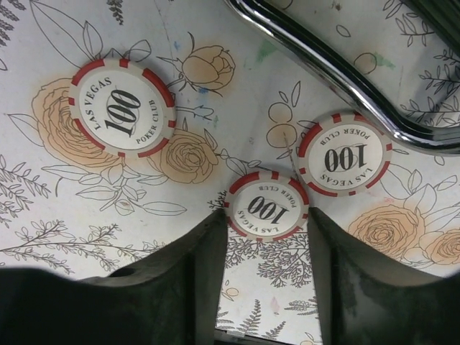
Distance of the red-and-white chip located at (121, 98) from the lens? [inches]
4.6
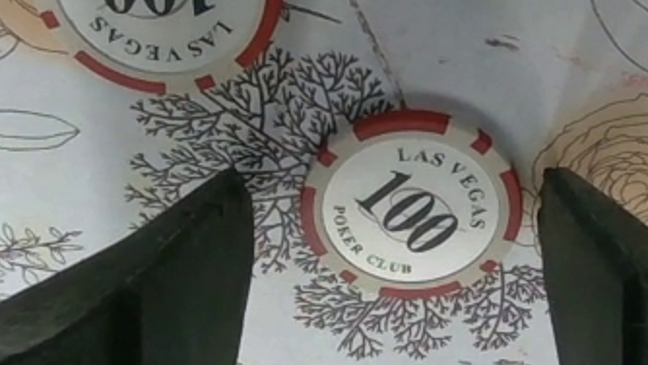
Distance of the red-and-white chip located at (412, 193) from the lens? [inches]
6.0
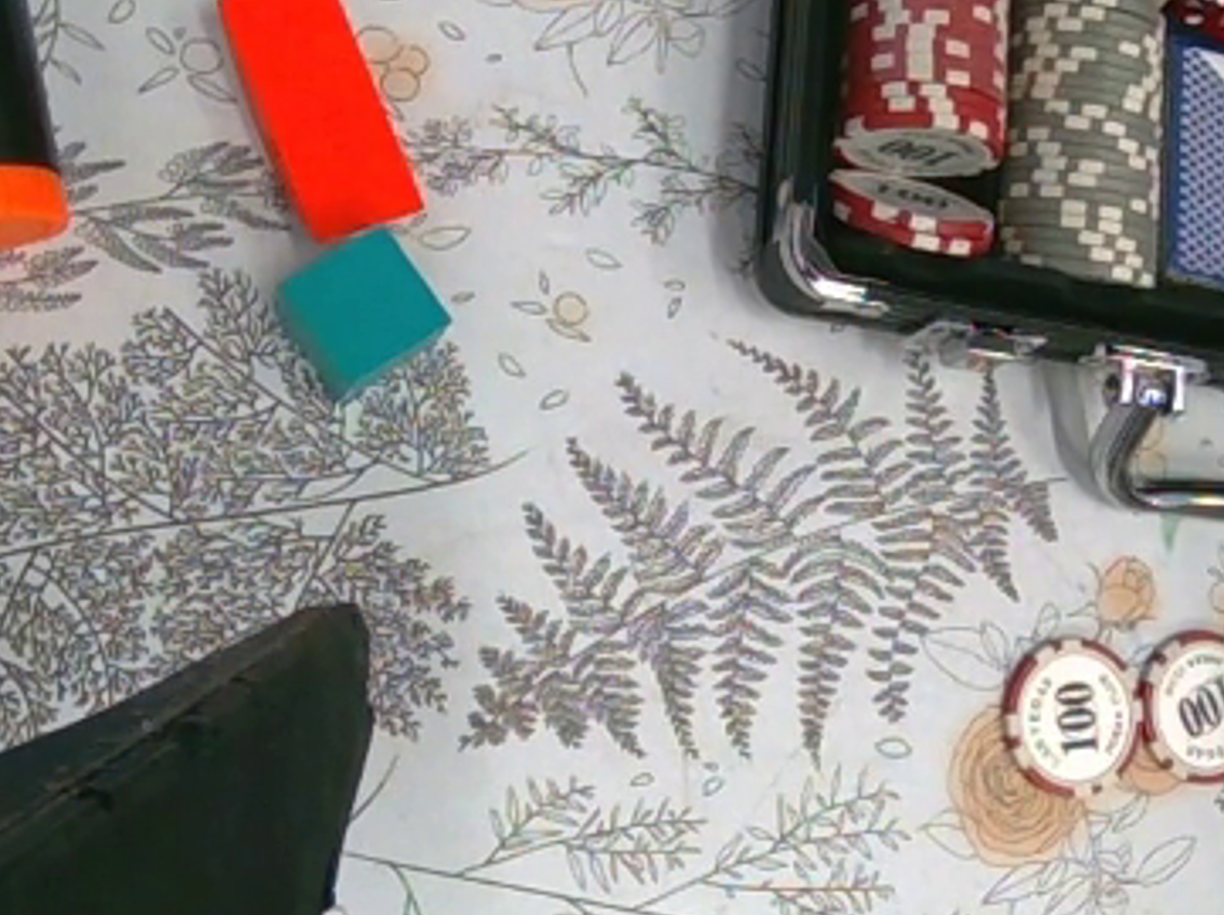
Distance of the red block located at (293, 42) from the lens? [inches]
11.9
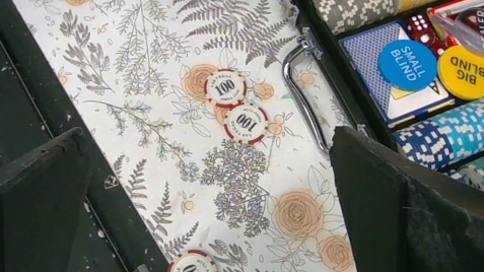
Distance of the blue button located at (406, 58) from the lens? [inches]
15.3
